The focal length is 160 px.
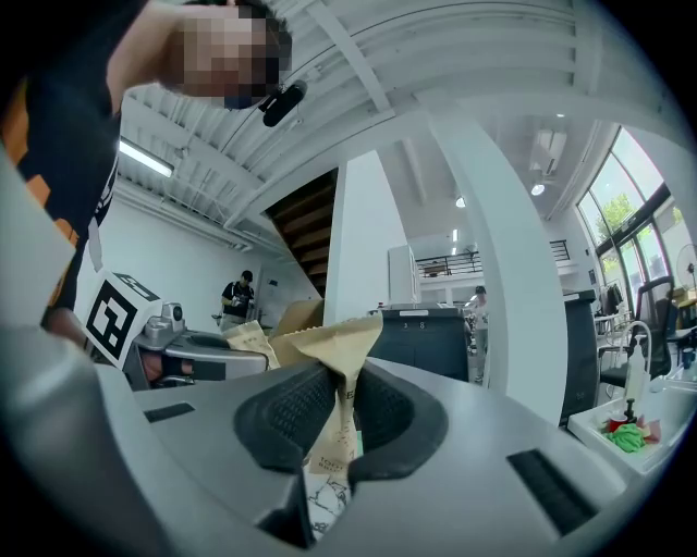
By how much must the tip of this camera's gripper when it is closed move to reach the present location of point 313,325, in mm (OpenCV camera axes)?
(-227, 302, 988)

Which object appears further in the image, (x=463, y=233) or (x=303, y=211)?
(x=463, y=233)

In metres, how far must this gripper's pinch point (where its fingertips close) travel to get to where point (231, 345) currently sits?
0.153

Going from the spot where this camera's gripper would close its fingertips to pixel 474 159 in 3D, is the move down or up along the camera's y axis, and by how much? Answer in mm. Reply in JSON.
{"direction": "up", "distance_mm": 559}

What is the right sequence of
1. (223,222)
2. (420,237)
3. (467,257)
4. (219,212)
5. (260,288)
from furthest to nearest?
(420,237)
(467,257)
(260,288)
(223,222)
(219,212)

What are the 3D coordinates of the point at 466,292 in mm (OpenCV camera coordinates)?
(4004, 581, 4753)

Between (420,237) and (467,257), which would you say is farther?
(420,237)

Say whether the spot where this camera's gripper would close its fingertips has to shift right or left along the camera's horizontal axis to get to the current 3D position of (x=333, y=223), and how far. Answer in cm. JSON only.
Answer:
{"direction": "left", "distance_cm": 9.1}

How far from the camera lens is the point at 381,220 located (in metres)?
1.978

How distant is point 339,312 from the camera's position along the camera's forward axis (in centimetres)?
97.1

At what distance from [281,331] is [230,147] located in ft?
6.745

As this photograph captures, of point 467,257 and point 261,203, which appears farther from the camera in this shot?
point 467,257

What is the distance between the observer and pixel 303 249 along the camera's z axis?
263.4cm

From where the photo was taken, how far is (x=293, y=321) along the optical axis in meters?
0.888

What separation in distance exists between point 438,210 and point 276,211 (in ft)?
18.187

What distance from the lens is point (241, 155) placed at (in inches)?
57.20

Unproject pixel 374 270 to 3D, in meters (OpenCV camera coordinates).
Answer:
(0.258, -0.042, 1.537)

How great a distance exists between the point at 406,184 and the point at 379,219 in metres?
3.953

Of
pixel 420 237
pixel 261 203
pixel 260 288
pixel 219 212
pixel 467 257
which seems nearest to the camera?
pixel 261 203

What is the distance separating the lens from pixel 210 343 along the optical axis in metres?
0.159

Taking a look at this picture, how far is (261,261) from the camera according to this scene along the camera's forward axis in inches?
142.67

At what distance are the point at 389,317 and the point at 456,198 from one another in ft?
20.483

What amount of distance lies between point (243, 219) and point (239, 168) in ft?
2.868

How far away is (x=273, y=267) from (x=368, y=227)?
308.1cm

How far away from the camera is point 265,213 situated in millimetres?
2198

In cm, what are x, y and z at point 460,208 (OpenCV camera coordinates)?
(409.7, -241.0, 500.1)

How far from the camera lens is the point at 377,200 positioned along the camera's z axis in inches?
77.39
